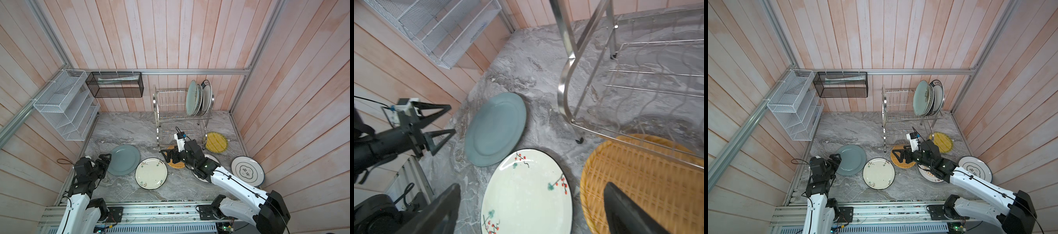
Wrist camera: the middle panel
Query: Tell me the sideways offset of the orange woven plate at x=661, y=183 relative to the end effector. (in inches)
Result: Right by 7.4 in.
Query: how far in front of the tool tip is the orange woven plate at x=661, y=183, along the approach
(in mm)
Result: 79 mm.
